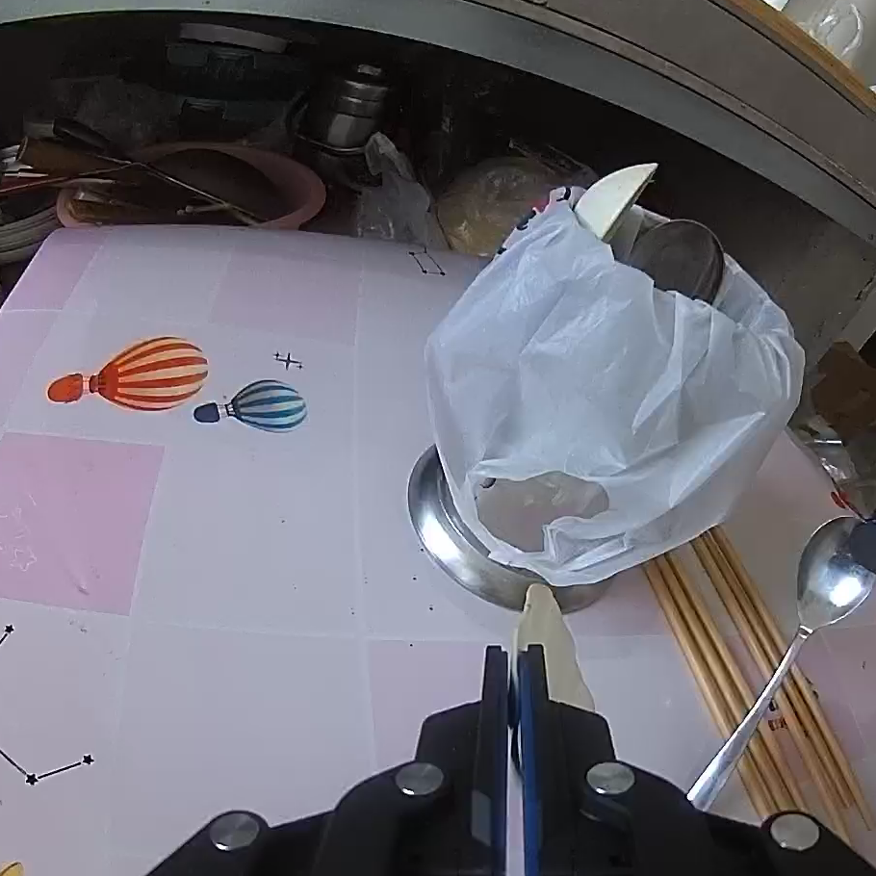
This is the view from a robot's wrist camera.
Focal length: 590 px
Query: From the white plastic bag located at (607, 416), how far is the metal spoon located at (835, 584)?
(A) 10.4 inches (B) 6.0 inches
Result: B
Query: How wide is the white plastic bag, so I know how far to open the claw?
(A) 9.4 inches (B) 4.8 inches
Result: B
Query: Order the bench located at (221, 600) and the white plastic bag by distance to the camera: which is closest?
(A) the bench (B) the white plastic bag
Result: B
Query: What distance separates the metal spoon from the camera?
(A) 9.8 inches (B) 5.9 inches
Result: A
